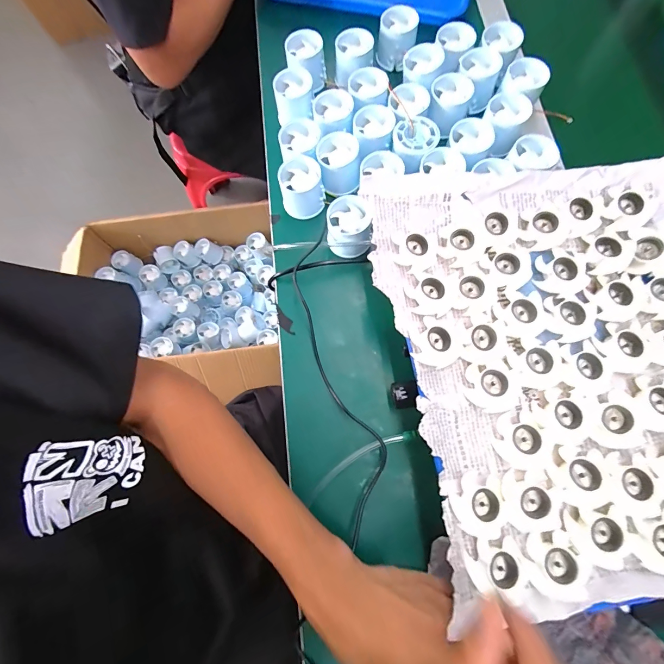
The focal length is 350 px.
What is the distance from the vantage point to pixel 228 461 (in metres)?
0.302

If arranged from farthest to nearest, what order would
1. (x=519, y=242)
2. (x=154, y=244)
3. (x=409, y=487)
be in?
(x=154, y=244) → (x=409, y=487) → (x=519, y=242)

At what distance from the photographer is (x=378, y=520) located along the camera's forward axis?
0.361 meters

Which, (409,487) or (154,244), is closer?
(409,487)

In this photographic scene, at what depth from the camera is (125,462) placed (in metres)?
0.249

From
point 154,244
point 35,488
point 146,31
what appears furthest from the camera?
point 154,244

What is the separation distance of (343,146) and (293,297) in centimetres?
19.5

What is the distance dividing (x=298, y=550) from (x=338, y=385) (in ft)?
0.530

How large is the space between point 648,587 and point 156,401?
0.391 m

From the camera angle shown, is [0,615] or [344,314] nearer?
[0,615]

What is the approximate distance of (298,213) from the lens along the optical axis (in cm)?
45.1

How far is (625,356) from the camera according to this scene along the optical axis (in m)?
0.291

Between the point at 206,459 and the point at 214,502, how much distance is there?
36mm

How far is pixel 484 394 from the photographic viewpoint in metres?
0.292

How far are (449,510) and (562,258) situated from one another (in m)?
0.238

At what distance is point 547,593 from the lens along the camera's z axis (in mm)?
249

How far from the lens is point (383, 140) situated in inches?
16.71

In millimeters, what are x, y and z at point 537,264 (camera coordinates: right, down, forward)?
(190, -63, 320)

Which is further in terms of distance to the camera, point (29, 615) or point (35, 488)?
point (35, 488)

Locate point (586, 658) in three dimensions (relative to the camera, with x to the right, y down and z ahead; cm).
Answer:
(22.3, 28.6, 30.4)

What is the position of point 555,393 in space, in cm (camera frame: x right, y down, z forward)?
(18.6, 5.1, 28.7)

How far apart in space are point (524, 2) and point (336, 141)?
729 millimetres
